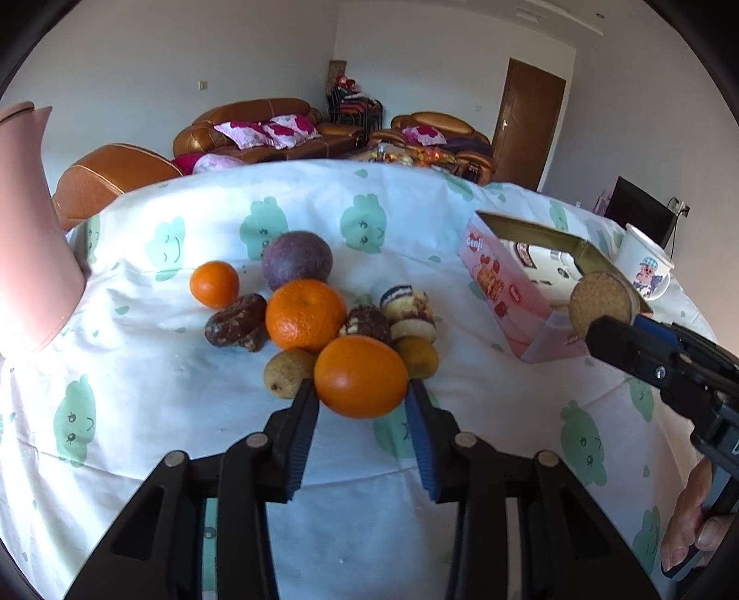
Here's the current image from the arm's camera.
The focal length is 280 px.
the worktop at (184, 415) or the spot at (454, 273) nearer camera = worktop at (184, 415)
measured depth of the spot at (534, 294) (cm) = 16.5
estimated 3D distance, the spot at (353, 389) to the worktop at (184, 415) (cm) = 9.7
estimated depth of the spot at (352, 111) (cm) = 313.8
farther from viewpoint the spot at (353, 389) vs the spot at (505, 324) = spot at (505, 324)
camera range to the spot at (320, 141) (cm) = 243.4
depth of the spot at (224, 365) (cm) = 15.3
